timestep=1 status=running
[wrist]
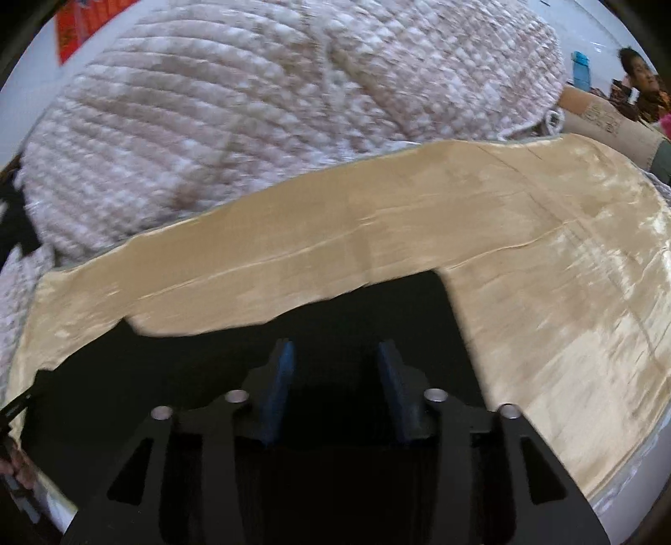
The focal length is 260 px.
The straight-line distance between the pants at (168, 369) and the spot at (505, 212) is 0.359 metres.
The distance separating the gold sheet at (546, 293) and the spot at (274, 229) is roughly 0.284 metres.
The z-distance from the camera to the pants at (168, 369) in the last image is 0.176 metres.
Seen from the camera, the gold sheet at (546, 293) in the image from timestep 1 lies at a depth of 0.152 metres.
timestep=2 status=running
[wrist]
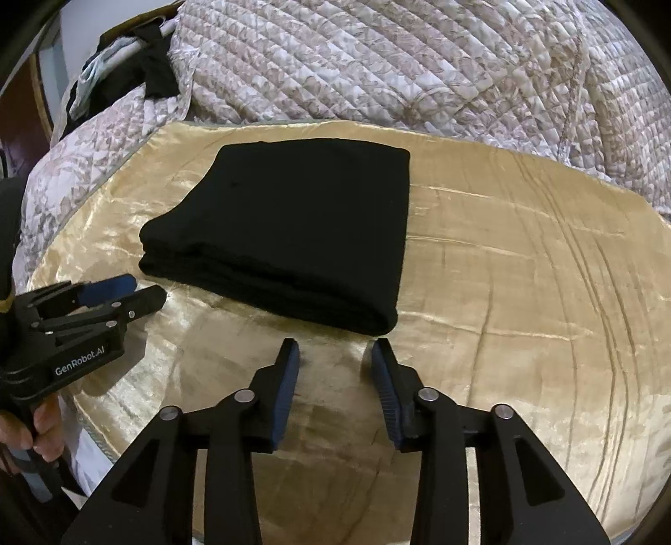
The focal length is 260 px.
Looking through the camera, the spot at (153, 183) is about 0.298 metres away.
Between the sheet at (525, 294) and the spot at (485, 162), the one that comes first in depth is the sheet at (525, 294).
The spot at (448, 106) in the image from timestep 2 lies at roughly 0.311 metres from the camera.
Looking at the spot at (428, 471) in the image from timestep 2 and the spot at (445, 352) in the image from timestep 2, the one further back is the spot at (445, 352) in the image from timestep 2.
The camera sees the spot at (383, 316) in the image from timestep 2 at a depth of 0.116 metres.
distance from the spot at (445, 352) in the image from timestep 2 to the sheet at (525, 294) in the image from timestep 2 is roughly 0.074 metres
